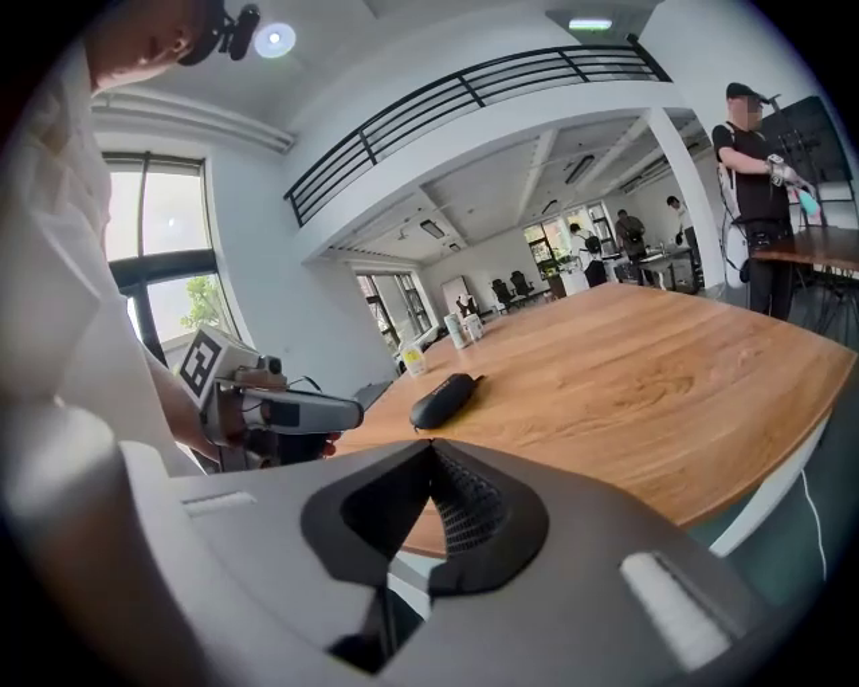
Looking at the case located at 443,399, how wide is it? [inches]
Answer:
2.5
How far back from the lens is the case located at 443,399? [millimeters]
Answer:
378
